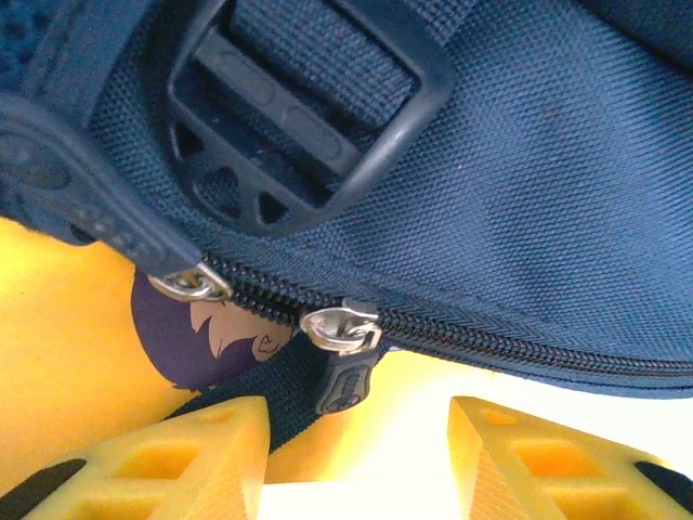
- For this image, is the camera closer to the spot at pixel (298, 284) or not, when compared with the spot at pixel (437, 366)? Write 1 for yes and 0 for no.
- 1
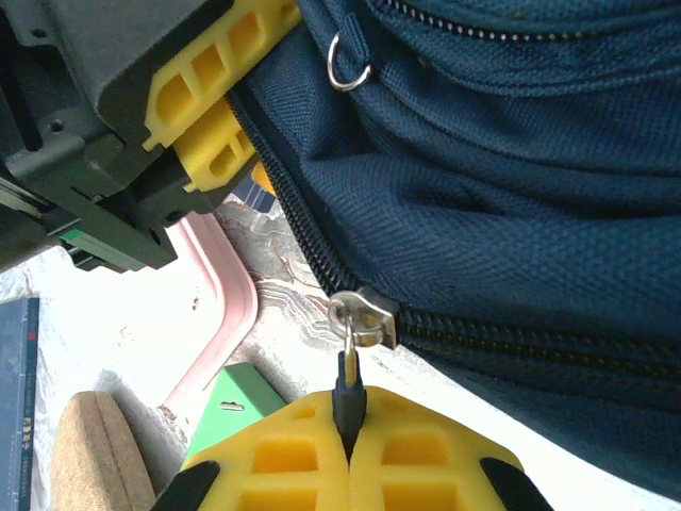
- For this image, is the camera closer to the spot at pixel (185, 424) or not, when compared with the spot at pixel (317, 334)? Write 1 for yes and 0 for no.
- 0
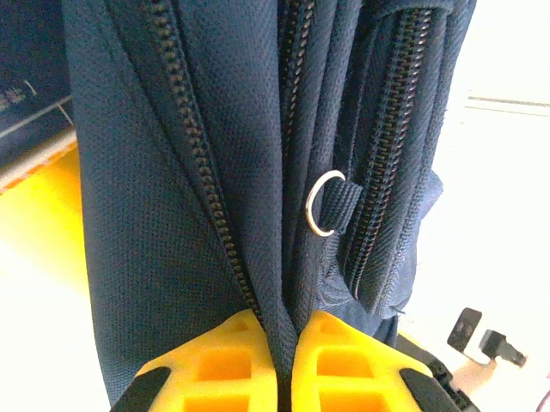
- For this image, is the camera closer to the spot at pixel (374, 121) or not, when compared with the spot at pixel (75, 397)? Write 1 for yes and 0 for no.
- 1
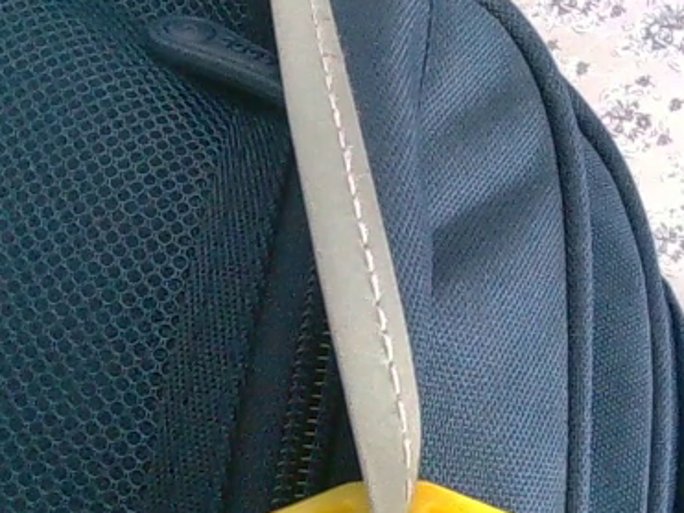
- For this image, is the camera closer to the spot at pixel (107, 262) or not, when compared with the spot at pixel (646, 144)? Write 1 for yes and 0 for no.
- 1
